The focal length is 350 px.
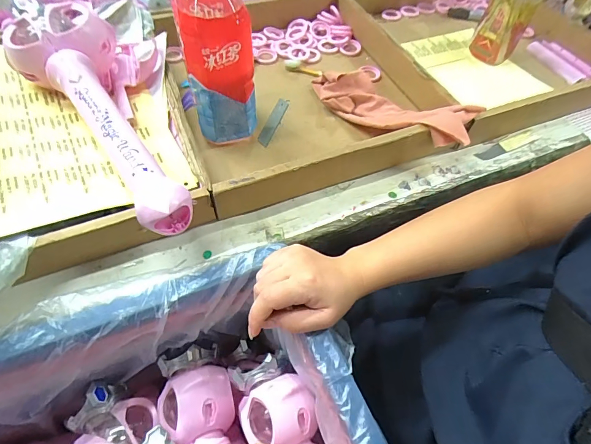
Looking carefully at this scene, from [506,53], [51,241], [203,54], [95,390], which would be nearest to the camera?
[51,241]

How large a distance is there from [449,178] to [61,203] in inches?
17.91

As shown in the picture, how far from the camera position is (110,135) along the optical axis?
1.144 feet

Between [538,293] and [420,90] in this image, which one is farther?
[420,90]

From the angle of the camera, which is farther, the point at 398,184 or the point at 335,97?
the point at 335,97

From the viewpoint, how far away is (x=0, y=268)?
1.017ft

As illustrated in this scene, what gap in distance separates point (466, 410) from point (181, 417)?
11.36 inches

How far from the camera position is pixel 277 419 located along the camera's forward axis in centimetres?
36.5

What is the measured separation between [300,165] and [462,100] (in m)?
0.401

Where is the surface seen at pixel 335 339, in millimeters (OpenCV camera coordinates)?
(38, 111, 333)

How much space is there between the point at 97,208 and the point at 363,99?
0.383 meters

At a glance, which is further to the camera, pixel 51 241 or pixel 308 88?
pixel 308 88

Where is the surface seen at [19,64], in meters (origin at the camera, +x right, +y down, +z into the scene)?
(-0.318, -0.181, 0.407)

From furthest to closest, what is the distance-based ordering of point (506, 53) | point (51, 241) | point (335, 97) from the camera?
point (506, 53) → point (335, 97) → point (51, 241)

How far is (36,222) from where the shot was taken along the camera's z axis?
32.8 centimetres

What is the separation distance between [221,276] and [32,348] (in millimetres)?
171

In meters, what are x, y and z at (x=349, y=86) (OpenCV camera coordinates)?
(0.079, -0.201, 0.522)

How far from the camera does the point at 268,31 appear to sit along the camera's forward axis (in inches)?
24.01

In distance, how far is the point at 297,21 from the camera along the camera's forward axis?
2.044 ft

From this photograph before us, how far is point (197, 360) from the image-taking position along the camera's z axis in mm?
422

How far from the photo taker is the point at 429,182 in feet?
1.526

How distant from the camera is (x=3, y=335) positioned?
0.303 meters

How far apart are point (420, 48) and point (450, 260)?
17.55 inches
